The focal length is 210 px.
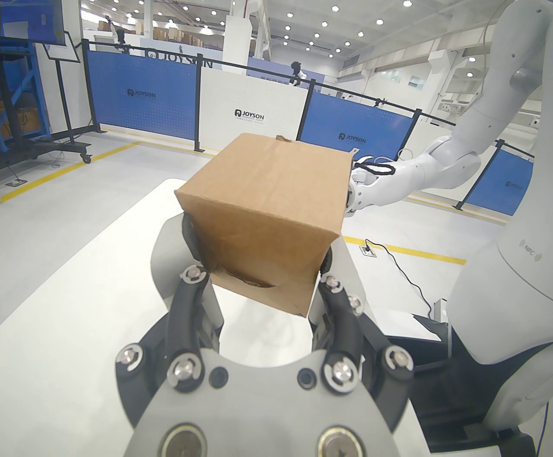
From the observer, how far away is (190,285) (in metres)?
0.082

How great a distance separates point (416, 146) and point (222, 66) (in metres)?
2.957

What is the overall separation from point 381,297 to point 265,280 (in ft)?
4.920

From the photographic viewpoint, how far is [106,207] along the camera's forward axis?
1527 millimetres

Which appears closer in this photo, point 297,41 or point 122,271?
point 122,271

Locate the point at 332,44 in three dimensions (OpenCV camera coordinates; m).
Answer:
(1.764, -4.845, 5.062)

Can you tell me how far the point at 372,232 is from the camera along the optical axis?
2045mm

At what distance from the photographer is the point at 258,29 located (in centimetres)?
427.1

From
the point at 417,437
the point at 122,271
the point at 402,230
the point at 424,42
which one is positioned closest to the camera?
the point at 417,437

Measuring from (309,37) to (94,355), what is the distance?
7.128 metres

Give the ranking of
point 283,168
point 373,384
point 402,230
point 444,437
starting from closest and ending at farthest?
1. point 373,384
2. point 283,168
3. point 444,437
4. point 402,230

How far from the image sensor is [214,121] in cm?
282.7

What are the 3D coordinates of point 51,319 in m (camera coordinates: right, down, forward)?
(-0.301, 0.123, 0.268)

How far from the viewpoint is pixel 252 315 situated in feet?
1.174

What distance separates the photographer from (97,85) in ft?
8.576

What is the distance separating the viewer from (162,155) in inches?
103.93

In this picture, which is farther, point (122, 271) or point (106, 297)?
point (122, 271)

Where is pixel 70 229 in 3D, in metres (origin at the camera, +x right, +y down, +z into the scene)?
(-1.249, -0.022, 1.269)

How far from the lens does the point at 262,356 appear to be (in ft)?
0.998

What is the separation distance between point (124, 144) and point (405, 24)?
5.960 m

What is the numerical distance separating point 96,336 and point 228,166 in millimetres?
319

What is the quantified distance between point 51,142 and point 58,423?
2.792 metres

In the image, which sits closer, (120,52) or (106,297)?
(106,297)
